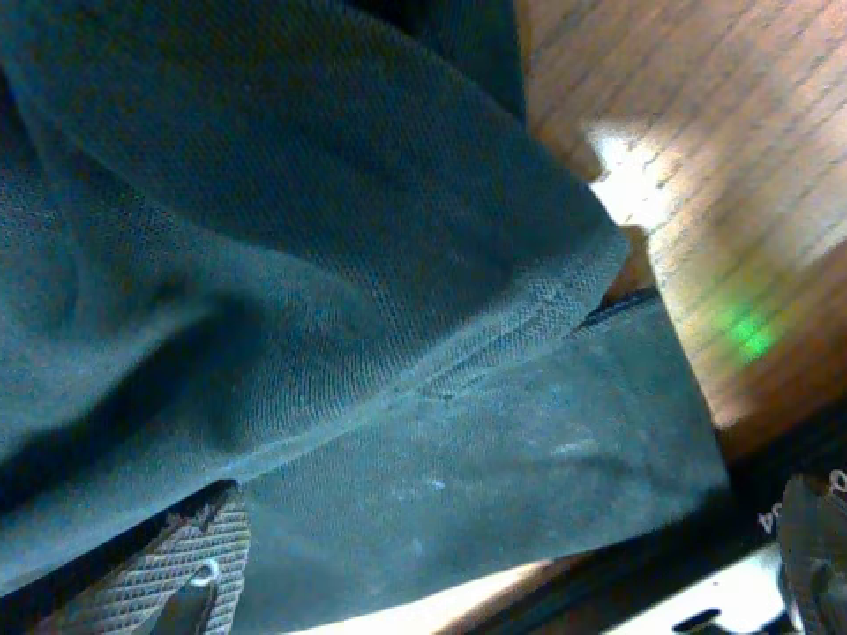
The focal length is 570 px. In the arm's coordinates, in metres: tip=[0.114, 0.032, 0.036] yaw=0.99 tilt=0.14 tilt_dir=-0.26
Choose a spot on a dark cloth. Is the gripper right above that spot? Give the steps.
Dark cloth: at (221, 276)
Spot straight below the gripper: (499, 346)
Gap right in the picture ≈ -0.051 m
Gap up in the picture ≈ 0.031 m
Picture right, in the arm's axes = (cos(yaw), sin(yaw)) = (cos(0.99), sin(0.99)) = (0.549, 0.836)
Picture up, in the arm's axes = (-sin(yaw), cos(yaw)) = (-0.836, 0.549)
Move = gap right × picture right + gap up × picture up = -0.051 × (0.549, 0.836) + 0.031 × (-0.836, 0.549) = (-0.054, -0.026) m
Target = tip + move = (0.114, 0.032) + (-0.054, -0.026) = (0.060, 0.006) m
Length of the move = √((-0.054)² + (-0.026)²) = 0.060 m
Lined up (within 0.02 m)? 0.060 ≥ 0.02, so no
